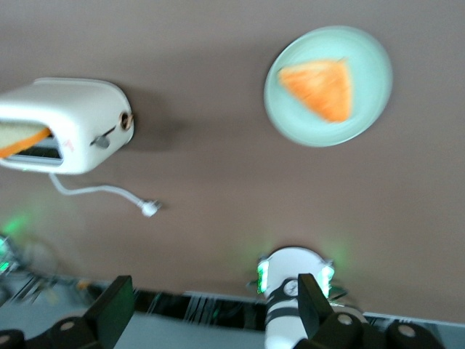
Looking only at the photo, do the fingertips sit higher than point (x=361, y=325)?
Yes.
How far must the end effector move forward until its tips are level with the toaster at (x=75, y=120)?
The approach-axis offset between the TCP and the toaster at (x=75, y=120) is 30.9 centimeters.
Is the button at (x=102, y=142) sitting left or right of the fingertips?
With respect to the fingers, the button at (x=102, y=142) is located on the left.
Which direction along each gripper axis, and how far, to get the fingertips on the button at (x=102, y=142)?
The hand-frame displacement from the fingertips to the button at (x=102, y=142) is 21.8 centimeters left, 6.6 centimeters up and 32.9 centimeters forward.
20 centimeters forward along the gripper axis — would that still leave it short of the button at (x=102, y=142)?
yes
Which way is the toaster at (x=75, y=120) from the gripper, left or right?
With respect to the fingers, the toaster at (x=75, y=120) is located on the left.
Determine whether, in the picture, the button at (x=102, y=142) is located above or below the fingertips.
The button at (x=102, y=142) appears above the fingertips in the picture.
